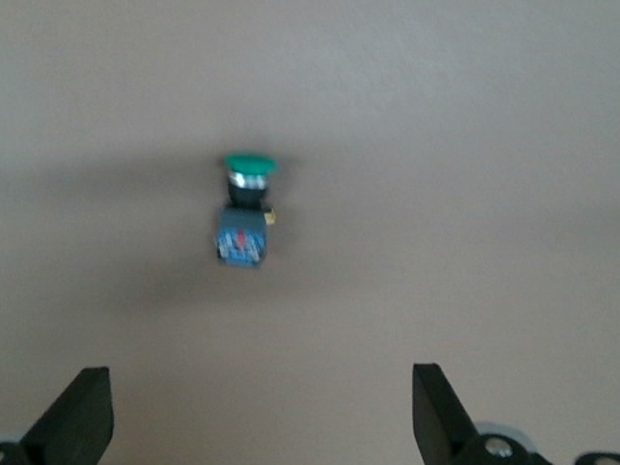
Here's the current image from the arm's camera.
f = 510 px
What is the two-direction offset between the gripper axis and the button located at <243, 215>?
Answer:
Roughly 1.0 inches to the left and 0.6 inches up.
Compute the distance along the gripper's forward axis from the finger tips to the button located at <243, 215>.
Answer:
Around 8.4 inches forward.
